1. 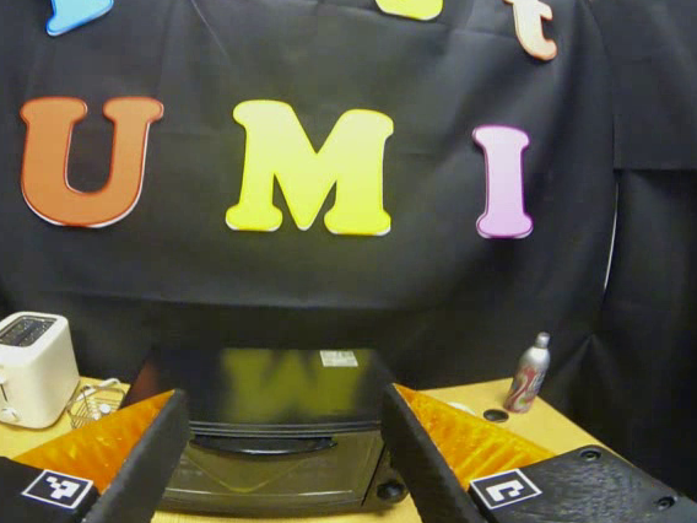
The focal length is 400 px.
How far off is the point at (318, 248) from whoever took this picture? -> About 74.3cm.
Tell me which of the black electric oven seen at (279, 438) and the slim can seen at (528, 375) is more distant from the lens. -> The slim can.
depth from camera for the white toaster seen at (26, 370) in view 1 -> About 37.0cm.
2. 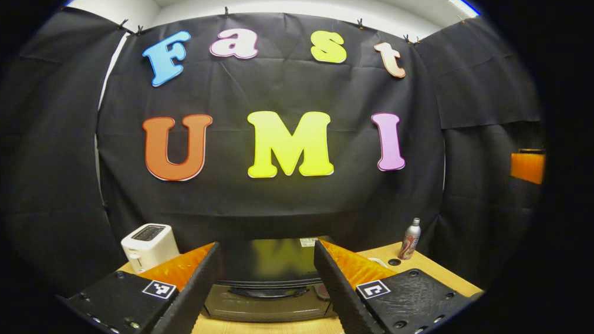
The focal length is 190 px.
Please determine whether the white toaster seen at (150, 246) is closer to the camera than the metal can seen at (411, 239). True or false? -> True.
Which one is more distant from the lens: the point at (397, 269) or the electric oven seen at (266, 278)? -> The point at (397, 269).
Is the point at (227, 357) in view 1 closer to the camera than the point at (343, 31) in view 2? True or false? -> True.
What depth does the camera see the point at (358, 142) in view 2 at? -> About 74.4cm.
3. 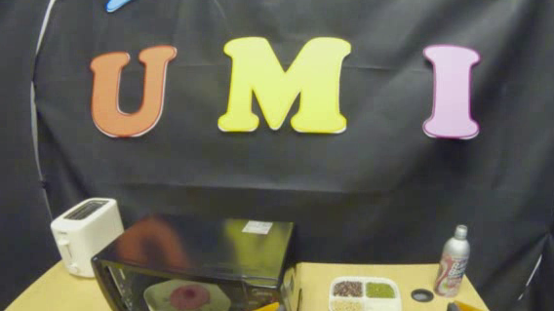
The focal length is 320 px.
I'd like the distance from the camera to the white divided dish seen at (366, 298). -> About 57.4cm.
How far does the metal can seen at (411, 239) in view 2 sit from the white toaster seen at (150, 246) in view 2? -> About 77.4cm.
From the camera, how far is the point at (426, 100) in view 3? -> About 74.8cm.
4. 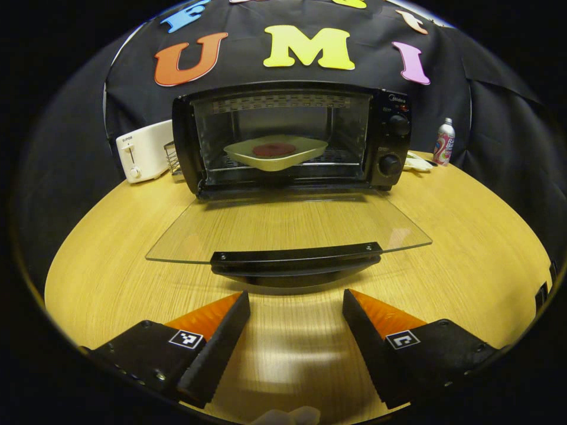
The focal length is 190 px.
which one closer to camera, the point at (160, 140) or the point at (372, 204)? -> The point at (372, 204).
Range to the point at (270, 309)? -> About 13.9cm.
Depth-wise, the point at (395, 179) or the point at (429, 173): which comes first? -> The point at (395, 179).
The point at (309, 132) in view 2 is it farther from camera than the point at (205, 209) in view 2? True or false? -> True.
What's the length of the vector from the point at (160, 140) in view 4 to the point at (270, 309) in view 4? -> About 48.3cm.
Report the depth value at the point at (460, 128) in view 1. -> About 80.9cm.
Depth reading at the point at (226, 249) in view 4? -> About 19.6cm.
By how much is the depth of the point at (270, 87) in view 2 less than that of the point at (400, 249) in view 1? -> 11.5cm.
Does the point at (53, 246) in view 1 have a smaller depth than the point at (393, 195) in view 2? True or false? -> True.
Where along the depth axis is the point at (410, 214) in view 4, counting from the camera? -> About 22.4cm.
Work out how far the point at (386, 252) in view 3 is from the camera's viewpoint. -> About 82.4cm.
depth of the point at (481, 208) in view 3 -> About 75.0cm.
